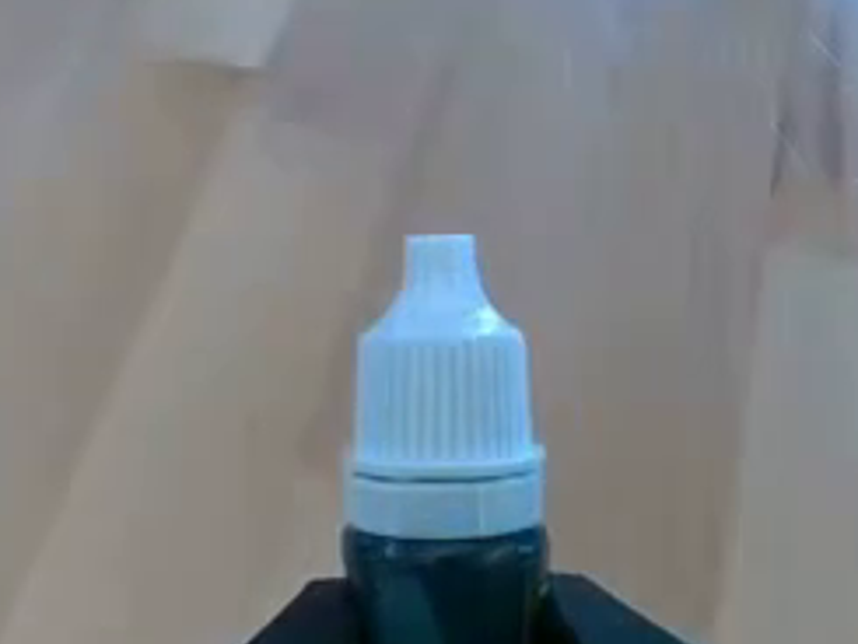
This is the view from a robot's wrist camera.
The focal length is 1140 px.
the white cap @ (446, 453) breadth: 0.015 m
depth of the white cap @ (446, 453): 0.096 m
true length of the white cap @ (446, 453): 0.027 m
